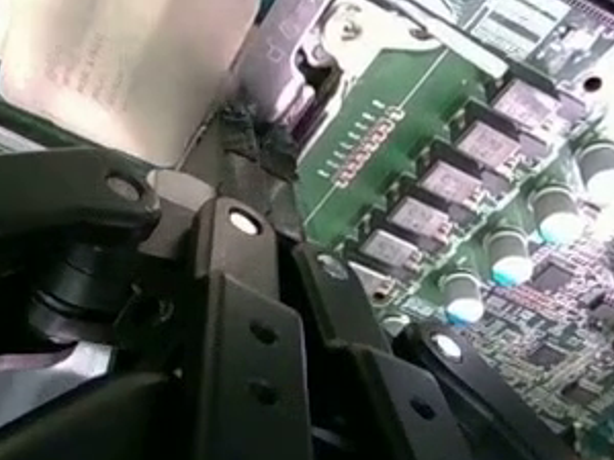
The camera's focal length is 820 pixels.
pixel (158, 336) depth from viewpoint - 10.2 cm
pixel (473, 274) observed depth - 18.5 cm
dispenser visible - no
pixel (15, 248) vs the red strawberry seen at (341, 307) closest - not in view
